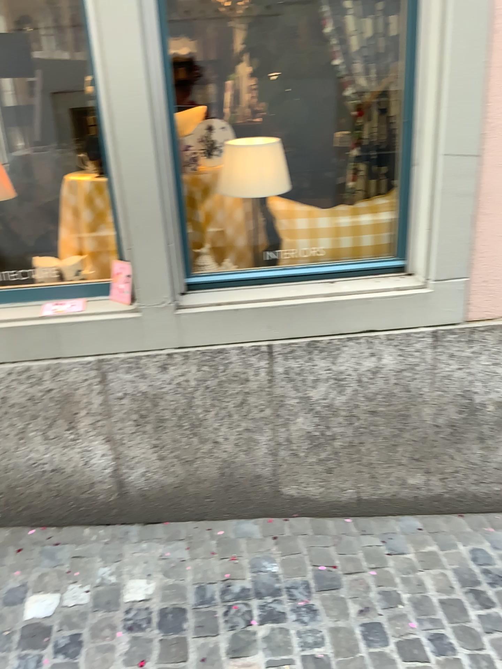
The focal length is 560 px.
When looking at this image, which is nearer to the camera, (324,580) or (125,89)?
(125,89)

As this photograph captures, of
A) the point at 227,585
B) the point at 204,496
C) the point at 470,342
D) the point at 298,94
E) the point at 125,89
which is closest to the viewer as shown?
the point at 125,89

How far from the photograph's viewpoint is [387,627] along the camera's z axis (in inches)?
71.6

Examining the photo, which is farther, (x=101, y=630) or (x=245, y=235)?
(x=245, y=235)

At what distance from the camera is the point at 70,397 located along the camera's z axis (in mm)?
2051

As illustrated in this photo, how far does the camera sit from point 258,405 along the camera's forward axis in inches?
83.3

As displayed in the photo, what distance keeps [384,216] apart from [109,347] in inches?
45.5

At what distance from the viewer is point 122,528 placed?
2.20 meters

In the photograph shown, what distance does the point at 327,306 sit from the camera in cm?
203

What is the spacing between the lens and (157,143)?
176 cm

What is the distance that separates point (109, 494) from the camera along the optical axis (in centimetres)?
220

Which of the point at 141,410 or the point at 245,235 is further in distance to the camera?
the point at 245,235

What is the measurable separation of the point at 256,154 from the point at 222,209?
0.29 metres

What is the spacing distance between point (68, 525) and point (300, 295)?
129 cm

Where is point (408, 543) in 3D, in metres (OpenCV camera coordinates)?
(0.61, 0.84, 2.17)

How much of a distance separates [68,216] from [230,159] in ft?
2.64

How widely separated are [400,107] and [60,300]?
149 cm

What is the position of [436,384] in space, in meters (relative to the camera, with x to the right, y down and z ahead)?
(0.72, 0.22, 2.14)

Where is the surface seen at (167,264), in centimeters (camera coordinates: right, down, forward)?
(-28, -22, 191)

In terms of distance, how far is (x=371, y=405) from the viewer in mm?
2152

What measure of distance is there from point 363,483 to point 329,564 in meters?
0.36

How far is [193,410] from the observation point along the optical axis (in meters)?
2.10

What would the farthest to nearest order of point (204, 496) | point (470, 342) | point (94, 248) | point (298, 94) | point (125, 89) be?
point (298, 94)
point (94, 248)
point (204, 496)
point (470, 342)
point (125, 89)
